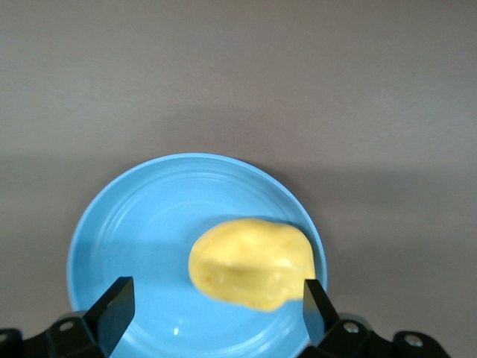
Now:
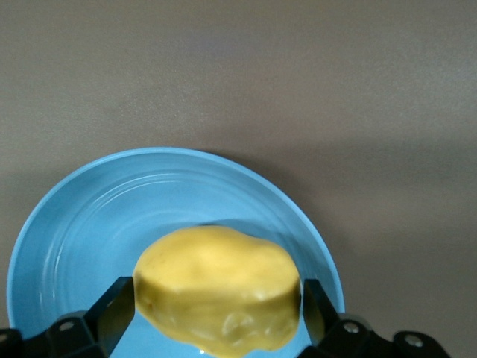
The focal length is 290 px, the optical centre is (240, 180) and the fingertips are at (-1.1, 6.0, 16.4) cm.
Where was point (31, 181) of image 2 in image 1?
[96, 165]
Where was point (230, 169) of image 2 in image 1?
[257, 176]
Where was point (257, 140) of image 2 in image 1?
[277, 157]
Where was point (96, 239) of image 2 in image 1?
[142, 217]
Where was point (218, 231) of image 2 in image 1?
[252, 221]
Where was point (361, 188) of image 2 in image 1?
[347, 201]
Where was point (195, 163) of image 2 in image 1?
[230, 168]
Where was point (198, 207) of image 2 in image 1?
[227, 201]
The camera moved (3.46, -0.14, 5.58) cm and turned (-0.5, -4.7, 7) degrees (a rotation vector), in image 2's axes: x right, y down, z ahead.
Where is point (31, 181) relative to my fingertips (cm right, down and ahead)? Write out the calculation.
In image 1: (96, 165)
Lens distortion: small
Corrected for the turn = (96, 165) rotated by (0.5, 4.7, -7) degrees = (124, 179)
Shift in x = 124 - 31 = 93 px
Pixels from centre = 124 - 240 = -116 px
Depth = (focal length · move right - pixels from centre · move ahead) / shift = (290 · 3.46 - (-116) · 5.58) / 93 = (1003.4 - (-647.28)) / 93 = 1650.68 / 93 = 17.7 cm
Right of the camera = (x - centre x) · depth / focal length = (31 - 240) · 17.7 / 290 = -12.8 cm
Down from the camera = (y - centre y) · depth / focal length = (181 - 180) · 17.7 / 290 = 0.1 cm
From the fingertips = (right, down, depth) - fingertips = (-12.8, 0.1, 17.7) - (-1.1, 6.0, 16.4) = (-11.7, -5.9, 1.3) cm
Between the fingers? no
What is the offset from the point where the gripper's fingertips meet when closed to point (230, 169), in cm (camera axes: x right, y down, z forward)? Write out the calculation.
In image 1: (257, 176)
Lens distortion: small
Corrected for the turn = (257, 176) rotated by (0.5, 4.7, -7) degrees = (280, 170)
Shift in x = 280 - 230 = 50 px
Pixels from centre = 280 - 240 = 40 px
Depth = (focal length · move right - pixels from centre · move ahead) / shift = (290 · 3.46 - 40 · 5.58) / 50 = (1003.4 - 223.2) / 50 = 780.2 / 50 = 15.6 cm
Right of the camera = (x - centre x) · depth / focal length = (230 - 240) · 15.6 / 290 = -0.5 cm
Down from the camera = (y - centre y) · depth / focal length = (169 - 180) · 15.6 / 290 = -0.6 cm
From the fingertips = (right, down, depth) - fingertips = (-0.5, -0.6, 15.6) - (-1.1, 6.0, 16.4) = (0.6, -6.6, -0.8) cm
Between the fingers? no
